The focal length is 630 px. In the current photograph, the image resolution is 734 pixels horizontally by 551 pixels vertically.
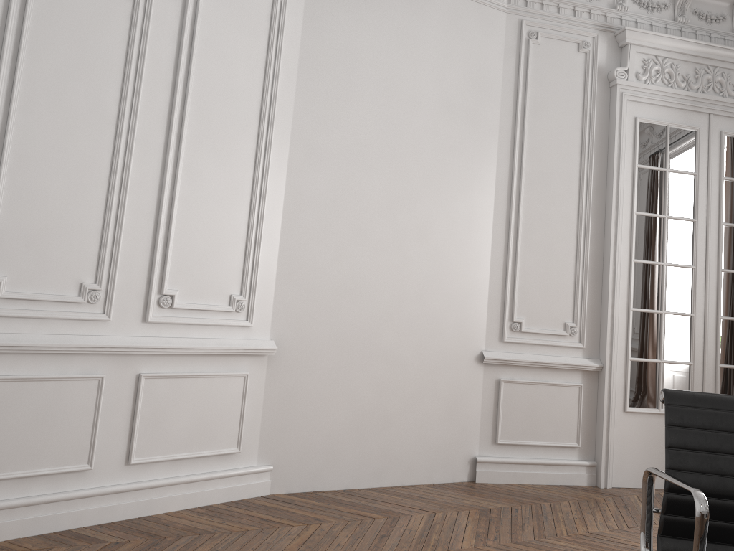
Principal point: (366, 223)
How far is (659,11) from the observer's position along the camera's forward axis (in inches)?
183

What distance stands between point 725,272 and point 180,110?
3.83m

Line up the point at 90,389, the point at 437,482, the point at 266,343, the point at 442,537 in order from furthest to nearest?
the point at 437,482, the point at 266,343, the point at 442,537, the point at 90,389

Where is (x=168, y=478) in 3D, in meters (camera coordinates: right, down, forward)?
(-0.95, 1.22, 3.03)

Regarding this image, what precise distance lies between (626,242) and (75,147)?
3.48 m

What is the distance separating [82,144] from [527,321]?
290 cm

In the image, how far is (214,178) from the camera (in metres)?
3.25

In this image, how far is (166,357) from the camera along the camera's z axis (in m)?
3.05

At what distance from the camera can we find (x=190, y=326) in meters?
3.14

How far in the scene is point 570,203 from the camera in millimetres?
4357

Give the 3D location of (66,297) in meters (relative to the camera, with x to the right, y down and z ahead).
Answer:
(-1.30, 0.32, 2.74)

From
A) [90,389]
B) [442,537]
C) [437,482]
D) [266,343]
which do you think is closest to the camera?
[90,389]

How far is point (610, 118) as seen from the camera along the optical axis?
4.48 metres

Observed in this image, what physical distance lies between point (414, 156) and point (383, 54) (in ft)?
2.17

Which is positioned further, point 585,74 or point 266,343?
point 585,74

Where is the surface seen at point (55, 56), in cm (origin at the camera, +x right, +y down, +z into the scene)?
(-135, -73, 274)

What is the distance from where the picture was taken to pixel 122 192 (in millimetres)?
2919

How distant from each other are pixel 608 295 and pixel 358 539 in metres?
2.37

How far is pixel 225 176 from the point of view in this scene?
3299 millimetres

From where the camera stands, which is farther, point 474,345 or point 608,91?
point 608,91

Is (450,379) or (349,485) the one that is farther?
(450,379)

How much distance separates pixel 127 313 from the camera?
9.60 ft

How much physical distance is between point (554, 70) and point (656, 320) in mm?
1862
